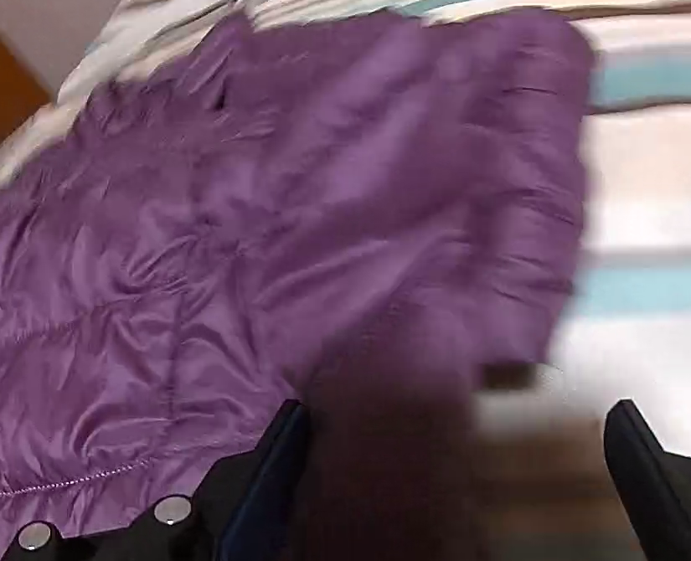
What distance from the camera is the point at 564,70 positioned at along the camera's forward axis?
19.6cm

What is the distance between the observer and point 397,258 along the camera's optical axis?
174 millimetres

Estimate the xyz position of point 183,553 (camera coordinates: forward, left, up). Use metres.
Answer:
(0.074, 0.029, -0.044)

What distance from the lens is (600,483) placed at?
0.133 meters

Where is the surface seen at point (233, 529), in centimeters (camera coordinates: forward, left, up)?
(7.9, 2.0, -4.1)

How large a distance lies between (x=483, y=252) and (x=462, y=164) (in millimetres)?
43

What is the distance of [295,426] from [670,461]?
0.253 ft

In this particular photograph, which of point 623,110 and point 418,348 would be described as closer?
point 418,348

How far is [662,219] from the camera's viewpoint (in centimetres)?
16.6

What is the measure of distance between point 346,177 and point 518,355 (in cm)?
10.3

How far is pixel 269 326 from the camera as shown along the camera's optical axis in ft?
0.623

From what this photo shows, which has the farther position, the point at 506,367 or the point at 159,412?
the point at 159,412

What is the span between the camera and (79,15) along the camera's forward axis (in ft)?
4.506

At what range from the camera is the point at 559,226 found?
0.160 m

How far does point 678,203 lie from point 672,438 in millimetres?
92

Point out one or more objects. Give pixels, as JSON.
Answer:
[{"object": "jacket", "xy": [222, 257]}]

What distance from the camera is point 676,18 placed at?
0.704ft

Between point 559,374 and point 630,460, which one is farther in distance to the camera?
point 559,374
